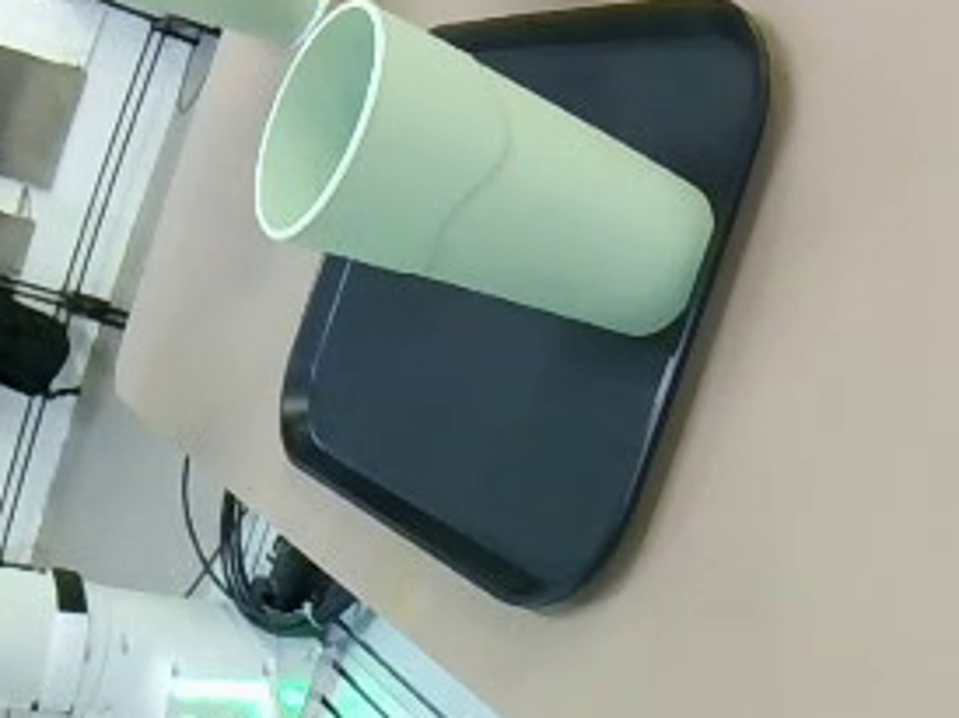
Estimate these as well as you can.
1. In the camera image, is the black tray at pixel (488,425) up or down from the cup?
down
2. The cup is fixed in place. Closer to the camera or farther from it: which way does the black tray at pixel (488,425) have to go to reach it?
closer
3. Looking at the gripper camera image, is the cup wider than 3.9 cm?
yes
